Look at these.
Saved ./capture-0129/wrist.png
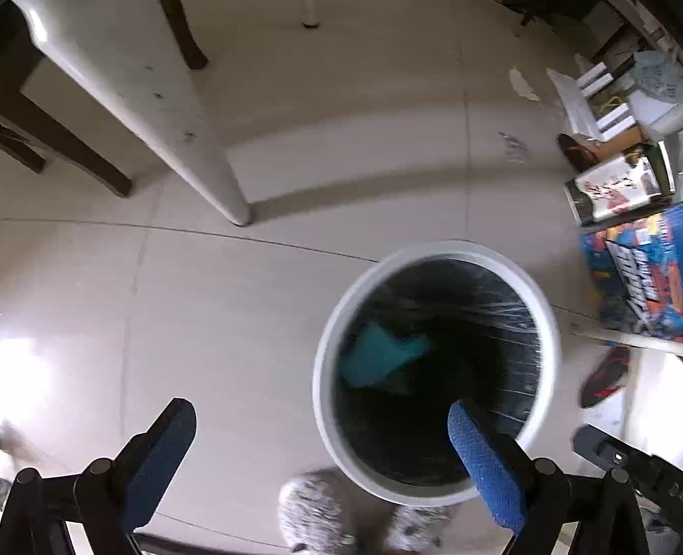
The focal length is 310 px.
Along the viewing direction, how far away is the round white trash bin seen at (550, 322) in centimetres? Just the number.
25.4
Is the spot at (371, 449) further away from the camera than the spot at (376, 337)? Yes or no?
No
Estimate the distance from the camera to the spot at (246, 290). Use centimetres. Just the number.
50.7
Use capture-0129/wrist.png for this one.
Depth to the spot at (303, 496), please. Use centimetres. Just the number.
41.1
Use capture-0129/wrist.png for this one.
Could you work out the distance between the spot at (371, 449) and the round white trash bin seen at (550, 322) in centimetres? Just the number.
22.3
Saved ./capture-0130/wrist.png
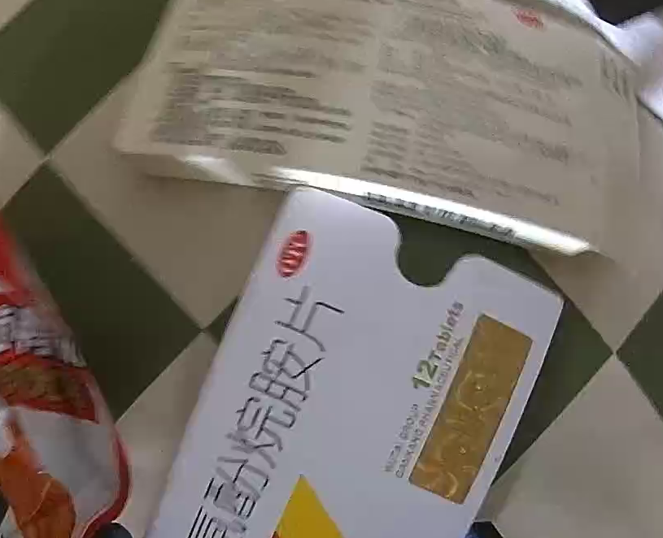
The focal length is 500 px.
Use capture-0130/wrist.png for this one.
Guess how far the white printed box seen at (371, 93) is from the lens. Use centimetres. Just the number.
11.9
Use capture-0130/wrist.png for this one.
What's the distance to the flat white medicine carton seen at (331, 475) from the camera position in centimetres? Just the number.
10.0
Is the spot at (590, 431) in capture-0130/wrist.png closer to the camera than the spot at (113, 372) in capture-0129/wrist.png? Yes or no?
Yes
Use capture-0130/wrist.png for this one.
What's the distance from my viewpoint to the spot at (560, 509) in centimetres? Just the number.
10.0
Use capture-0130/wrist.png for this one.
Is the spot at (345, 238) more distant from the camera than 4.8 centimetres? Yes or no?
Yes
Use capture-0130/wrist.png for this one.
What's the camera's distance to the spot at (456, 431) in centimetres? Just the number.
10.2
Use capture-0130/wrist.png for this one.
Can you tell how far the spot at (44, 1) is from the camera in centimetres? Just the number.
14.6
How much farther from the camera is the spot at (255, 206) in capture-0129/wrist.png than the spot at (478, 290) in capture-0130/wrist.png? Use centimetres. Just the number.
41.7
